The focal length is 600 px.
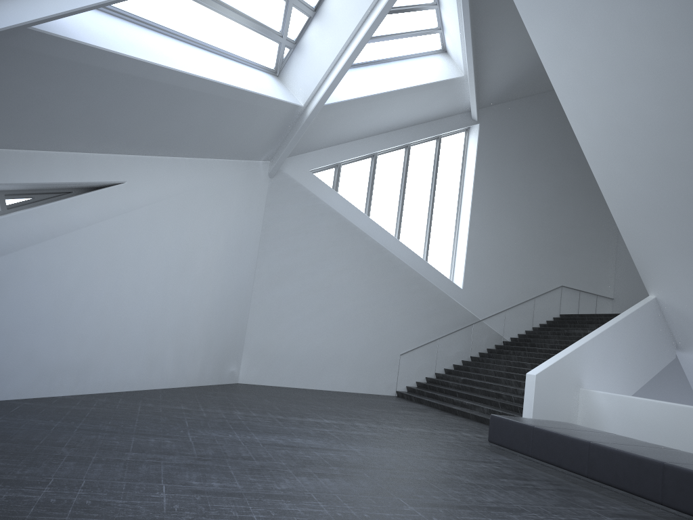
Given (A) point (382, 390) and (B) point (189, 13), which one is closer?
(B) point (189, 13)

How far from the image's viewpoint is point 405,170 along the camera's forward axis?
777 inches

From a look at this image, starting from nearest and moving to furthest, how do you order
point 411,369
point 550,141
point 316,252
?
1. point 316,252
2. point 411,369
3. point 550,141

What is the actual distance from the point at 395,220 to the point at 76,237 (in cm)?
1182

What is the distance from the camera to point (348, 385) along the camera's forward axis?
17542 millimetres

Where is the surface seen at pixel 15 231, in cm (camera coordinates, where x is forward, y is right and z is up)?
(821, -452, 38)

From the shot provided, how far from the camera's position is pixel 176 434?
7.39m

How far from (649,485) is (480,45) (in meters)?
13.5

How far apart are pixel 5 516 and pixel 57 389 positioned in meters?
5.83

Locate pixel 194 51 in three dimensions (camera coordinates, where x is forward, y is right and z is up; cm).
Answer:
(1099, -278, 381)

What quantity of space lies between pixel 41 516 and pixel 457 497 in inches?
150

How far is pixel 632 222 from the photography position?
1448 centimetres

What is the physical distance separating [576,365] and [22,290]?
35.9 ft

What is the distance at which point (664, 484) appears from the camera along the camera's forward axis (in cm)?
632

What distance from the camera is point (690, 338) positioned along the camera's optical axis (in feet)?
53.1

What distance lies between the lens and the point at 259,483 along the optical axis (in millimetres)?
5537

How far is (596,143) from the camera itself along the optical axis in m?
13.4

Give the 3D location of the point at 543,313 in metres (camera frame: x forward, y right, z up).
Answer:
(22.48, 7.39, -1.99)

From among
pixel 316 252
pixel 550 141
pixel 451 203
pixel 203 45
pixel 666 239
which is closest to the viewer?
pixel 203 45

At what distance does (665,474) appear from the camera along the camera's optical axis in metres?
6.32

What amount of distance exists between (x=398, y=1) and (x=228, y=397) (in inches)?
410

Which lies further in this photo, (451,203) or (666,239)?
(451,203)

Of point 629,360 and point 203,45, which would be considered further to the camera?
point 629,360
